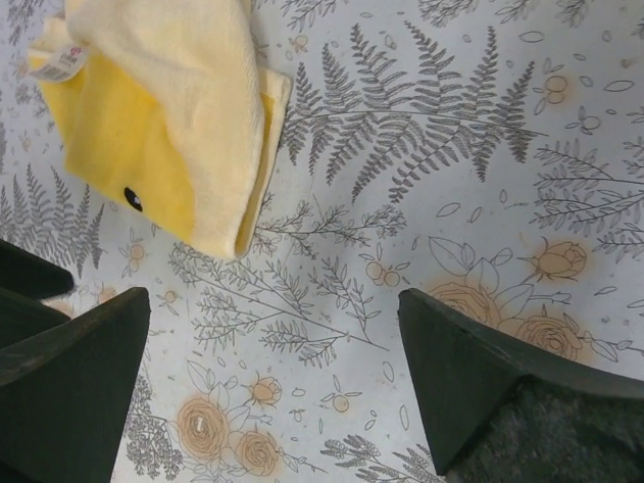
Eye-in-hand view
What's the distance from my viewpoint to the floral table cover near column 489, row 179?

220 millimeters

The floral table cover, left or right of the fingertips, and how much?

right: 107 millimeters

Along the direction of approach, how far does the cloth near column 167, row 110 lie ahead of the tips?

165 millimeters

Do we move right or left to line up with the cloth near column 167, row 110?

left

